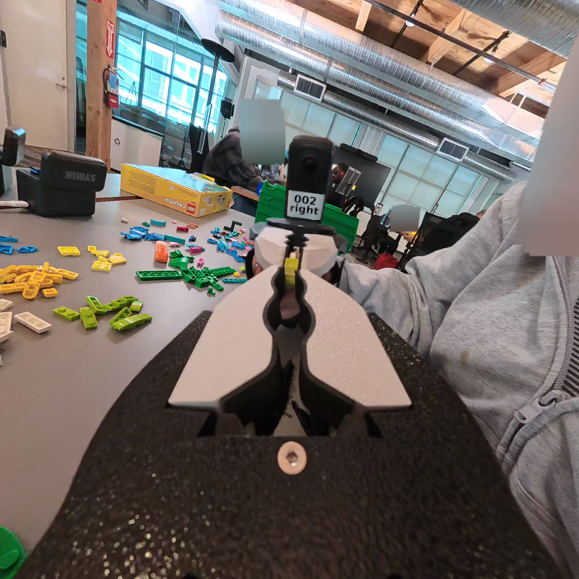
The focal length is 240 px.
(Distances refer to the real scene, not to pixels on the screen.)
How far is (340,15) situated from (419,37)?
131.7 cm

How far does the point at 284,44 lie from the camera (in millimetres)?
4219

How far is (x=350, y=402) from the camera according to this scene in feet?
0.21

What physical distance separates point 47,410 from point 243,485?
160 millimetres

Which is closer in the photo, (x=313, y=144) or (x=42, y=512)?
(x=42, y=512)

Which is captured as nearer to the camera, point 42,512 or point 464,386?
point 42,512

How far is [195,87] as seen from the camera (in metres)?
4.77

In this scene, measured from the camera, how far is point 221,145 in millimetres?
1866

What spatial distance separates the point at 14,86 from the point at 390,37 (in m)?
5.37

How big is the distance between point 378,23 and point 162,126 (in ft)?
13.24

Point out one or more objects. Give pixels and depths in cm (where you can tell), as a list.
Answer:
- yellow box (175, 188): 56.3 cm
- small lime-green brick (290, 271)
- grey table (94, 376): 16.4 cm

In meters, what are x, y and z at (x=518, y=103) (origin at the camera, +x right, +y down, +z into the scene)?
(3.659, -2.971, 3.875)

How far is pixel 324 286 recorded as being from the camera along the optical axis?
0.361 feet

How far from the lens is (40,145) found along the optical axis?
11.619 feet

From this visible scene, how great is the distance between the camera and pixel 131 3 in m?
3.84

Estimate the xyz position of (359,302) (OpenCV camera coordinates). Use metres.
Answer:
(0.099, 0.019, 0.346)

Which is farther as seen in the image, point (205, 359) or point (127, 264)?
point (127, 264)

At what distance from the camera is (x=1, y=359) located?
14.8 cm
